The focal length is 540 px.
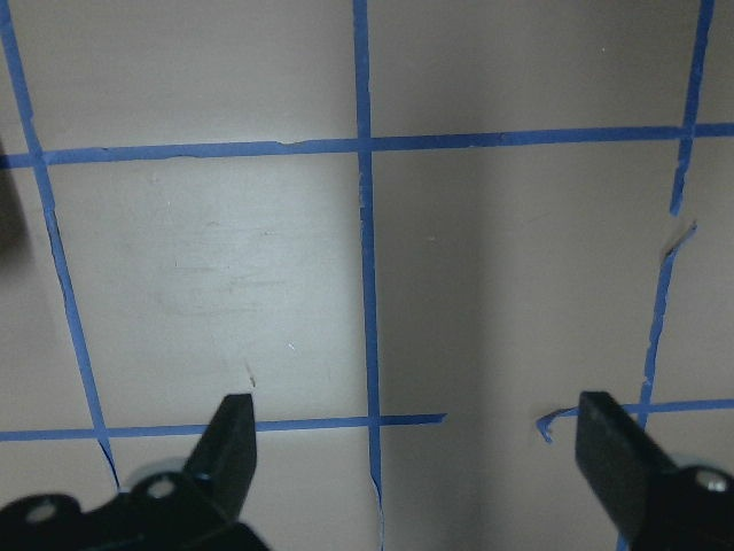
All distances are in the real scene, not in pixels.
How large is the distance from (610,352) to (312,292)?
0.850 feet

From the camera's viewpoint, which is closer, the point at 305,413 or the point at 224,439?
the point at 224,439

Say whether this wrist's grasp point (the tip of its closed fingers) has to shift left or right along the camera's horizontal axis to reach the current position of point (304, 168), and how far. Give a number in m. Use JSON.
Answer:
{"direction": "left", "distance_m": 0.065}

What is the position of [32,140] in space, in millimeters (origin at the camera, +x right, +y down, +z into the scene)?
(-250, -97, 389)

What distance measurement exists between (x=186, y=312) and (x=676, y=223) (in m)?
0.40

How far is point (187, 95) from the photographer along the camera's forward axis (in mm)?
382

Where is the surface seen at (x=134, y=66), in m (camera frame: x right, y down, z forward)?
(-0.169, -0.145, 0.374)

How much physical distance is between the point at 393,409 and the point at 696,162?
1.027 feet

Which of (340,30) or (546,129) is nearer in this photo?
(340,30)

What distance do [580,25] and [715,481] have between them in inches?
14.00

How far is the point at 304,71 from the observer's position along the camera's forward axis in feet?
1.24

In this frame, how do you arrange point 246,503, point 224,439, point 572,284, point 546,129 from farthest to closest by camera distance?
1. point 246,503
2. point 572,284
3. point 546,129
4. point 224,439

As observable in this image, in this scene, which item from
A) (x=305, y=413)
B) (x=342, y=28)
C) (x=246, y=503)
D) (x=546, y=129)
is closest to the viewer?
(x=342, y=28)

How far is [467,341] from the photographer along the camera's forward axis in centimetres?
45.3

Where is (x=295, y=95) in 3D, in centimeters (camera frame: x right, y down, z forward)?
(-5.8, -12.7, 38.4)

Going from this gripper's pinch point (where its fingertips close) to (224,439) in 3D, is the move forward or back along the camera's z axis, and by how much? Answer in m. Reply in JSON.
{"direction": "back", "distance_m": 0.040}

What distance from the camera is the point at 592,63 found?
0.38 meters

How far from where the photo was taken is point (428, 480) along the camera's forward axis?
501mm

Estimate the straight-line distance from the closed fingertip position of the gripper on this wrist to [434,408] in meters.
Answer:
0.33

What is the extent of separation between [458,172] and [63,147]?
0.29 meters

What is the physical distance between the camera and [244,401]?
5.41 inches

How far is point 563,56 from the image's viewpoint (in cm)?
37.9

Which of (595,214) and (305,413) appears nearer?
(595,214)

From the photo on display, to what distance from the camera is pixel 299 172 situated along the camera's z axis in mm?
402

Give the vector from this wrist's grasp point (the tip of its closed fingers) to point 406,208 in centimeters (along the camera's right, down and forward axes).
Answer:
(1.2, -8.9, 25.4)

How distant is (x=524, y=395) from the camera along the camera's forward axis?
47.2 cm

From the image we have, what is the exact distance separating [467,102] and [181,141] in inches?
8.26
